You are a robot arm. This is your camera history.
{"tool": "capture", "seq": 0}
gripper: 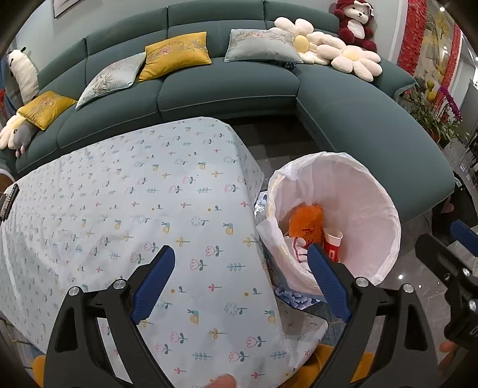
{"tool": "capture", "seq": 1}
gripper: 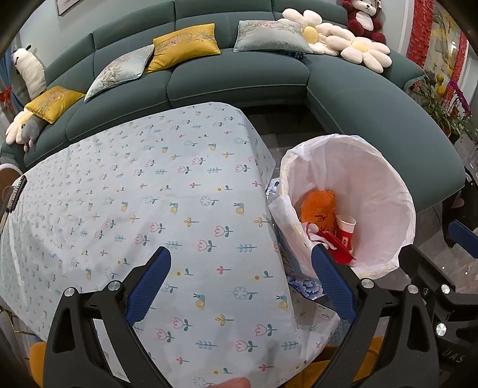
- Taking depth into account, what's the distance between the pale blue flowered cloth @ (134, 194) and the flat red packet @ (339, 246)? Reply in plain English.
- Straight-line distance, the pale blue flowered cloth @ (134, 194) to the flat red packet @ (339, 246): 15.7 inches.
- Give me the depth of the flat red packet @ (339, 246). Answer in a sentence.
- From the lens, the flat red packet @ (339, 246) is about 12.7 inches away.
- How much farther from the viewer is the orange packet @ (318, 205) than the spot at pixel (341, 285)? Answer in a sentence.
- The difference in camera distance, the orange packet @ (318, 205) minus the spot at pixel (341, 285), is 12.7 inches.
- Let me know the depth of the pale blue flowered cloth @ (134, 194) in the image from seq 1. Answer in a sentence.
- From where the picture was taken, the pale blue flowered cloth @ (134, 194) in the image from seq 1 is about 11.1 inches away.
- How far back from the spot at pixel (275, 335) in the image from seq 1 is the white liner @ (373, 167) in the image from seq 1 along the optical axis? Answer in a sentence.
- Along the optical axis, the white liner @ (373, 167) in the image from seq 1 lies beyond the spot at pixel (275, 335) in the image from seq 1 by 5.0 inches.
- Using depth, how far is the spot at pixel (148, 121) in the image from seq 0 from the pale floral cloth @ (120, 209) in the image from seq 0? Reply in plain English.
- Straight-line distance, the spot at pixel (148, 121) in the image from seq 0 to the pale floral cloth @ (120, 209) in the image from seq 0: 25.5 inches.
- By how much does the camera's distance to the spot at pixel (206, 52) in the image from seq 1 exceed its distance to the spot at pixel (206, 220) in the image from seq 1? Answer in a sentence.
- The difference in camera distance, the spot at pixel (206, 52) in the image from seq 1 minus the spot at pixel (206, 220) in the image from seq 1, is 19.9 inches.
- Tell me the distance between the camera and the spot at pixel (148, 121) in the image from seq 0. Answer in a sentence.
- Looking through the camera, the spot at pixel (148, 121) in the image from seq 0 is about 30.0 inches away.
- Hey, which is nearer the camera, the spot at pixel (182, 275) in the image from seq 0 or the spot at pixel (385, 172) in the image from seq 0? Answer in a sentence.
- Weighing the spot at pixel (182, 275) in the image from seq 0 against the spot at pixel (385, 172) in the image from seq 0 for camera distance, the nearer is the spot at pixel (182, 275) in the image from seq 0.
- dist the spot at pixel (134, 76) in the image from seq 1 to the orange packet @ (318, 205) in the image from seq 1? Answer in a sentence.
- The distance separating the spot at pixel (134, 76) in the image from seq 1 and the orange packet @ (318, 205) in the image from seq 1 is roughly 41.2 inches.
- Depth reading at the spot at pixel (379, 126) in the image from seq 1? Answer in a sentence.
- The depth at the spot at pixel (379, 126) in the image from seq 1 is 17.3 inches.
